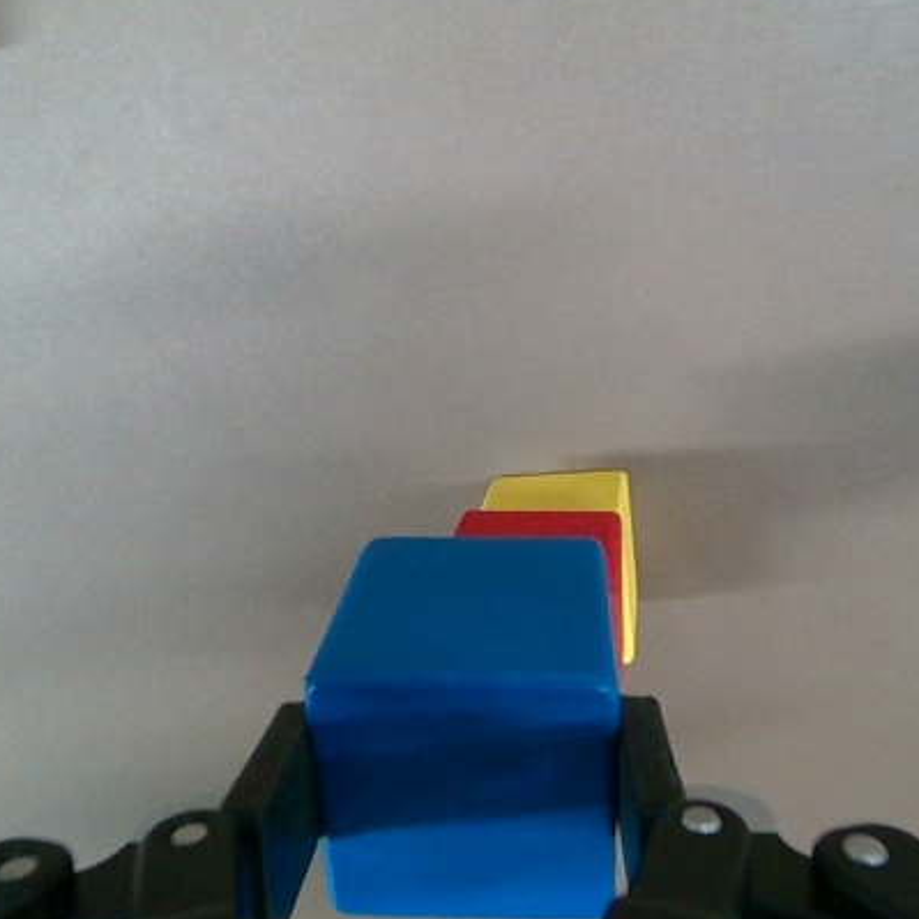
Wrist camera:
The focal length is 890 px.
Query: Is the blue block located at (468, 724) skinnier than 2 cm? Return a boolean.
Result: false
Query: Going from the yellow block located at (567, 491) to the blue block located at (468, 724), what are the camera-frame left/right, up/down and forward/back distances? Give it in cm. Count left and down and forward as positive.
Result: [2.3, 2.2, -16.9]
